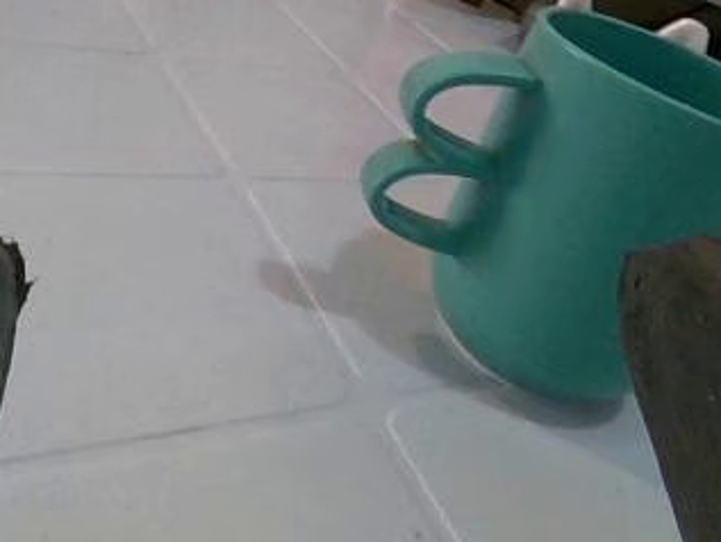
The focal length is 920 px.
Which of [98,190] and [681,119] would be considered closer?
[681,119]

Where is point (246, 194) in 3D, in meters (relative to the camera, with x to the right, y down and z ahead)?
(-0.039, -0.026, 0.312)

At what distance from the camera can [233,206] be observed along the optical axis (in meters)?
0.30

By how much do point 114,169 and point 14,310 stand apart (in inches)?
7.92

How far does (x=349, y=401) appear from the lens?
0.776 feet

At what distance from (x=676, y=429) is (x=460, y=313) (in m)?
0.17

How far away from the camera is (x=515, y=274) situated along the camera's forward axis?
0.25m

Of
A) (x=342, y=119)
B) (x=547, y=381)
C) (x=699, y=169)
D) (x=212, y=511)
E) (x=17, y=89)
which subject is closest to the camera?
(x=212, y=511)

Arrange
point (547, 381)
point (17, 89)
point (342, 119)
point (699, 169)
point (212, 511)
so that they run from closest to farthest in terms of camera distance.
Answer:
point (212, 511), point (699, 169), point (547, 381), point (17, 89), point (342, 119)

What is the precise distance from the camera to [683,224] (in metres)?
0.23

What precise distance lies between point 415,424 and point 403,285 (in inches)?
2.68

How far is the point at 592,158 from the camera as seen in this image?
0.23 meters

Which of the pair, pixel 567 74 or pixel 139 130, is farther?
pixel 139 130

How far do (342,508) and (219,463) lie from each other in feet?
0.09

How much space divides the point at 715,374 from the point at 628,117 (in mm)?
143

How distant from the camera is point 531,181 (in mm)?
238

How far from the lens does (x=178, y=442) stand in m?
0.20

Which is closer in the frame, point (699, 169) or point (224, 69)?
point (699, 169)

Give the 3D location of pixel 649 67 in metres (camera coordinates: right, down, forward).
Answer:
(0.085, -0.061, 0.282)

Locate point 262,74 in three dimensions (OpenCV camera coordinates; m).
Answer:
(-0.045, -0.091, 0.423)

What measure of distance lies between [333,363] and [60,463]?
8.6 centimetres

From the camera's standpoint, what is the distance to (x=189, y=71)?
1.288ft

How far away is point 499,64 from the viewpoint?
0.23m
